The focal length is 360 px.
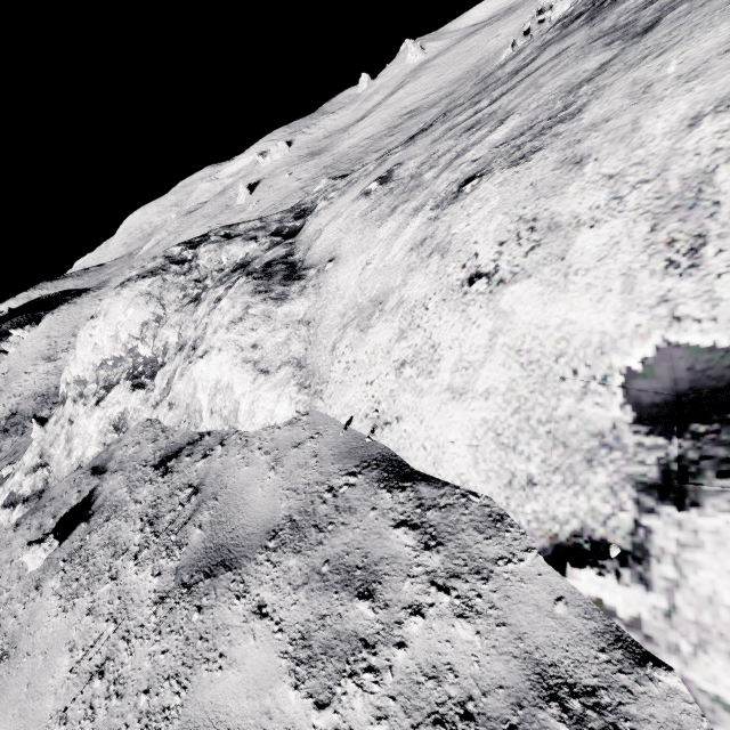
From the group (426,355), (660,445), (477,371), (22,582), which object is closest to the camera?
(660,445)

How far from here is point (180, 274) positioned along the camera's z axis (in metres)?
7.73

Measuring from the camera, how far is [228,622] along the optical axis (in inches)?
95.0

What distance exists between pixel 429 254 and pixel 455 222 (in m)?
0.34

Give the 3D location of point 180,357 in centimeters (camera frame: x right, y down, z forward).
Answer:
(-314, -13, 623)

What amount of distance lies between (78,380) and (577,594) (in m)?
9.53

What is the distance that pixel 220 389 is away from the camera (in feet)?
14.6

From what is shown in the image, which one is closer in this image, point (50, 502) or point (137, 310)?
point (50, 502)

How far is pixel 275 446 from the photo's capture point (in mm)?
3402

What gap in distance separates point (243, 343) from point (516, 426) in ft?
11.5

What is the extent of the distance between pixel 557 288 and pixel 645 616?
159 centimetres

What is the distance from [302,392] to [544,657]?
2735 mm

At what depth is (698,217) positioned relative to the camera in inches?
69.6

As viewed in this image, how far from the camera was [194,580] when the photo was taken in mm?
2824

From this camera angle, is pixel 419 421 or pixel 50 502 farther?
pixel 50 502

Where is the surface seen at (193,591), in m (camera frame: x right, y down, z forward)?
(-1.30, 1.71, 2.76)

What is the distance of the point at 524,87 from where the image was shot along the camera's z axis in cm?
431

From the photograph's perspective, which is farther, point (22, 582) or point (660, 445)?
point (22, 582)

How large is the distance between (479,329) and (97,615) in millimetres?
4017

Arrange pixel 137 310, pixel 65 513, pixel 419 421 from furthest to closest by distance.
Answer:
1. pixel 137 310
2. pixel 65 513
3. pixel 419 421

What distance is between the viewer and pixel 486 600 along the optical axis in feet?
5.63

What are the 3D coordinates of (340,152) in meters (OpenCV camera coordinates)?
(-3.46, -30.00, 51.47)

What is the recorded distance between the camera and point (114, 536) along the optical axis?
395cm
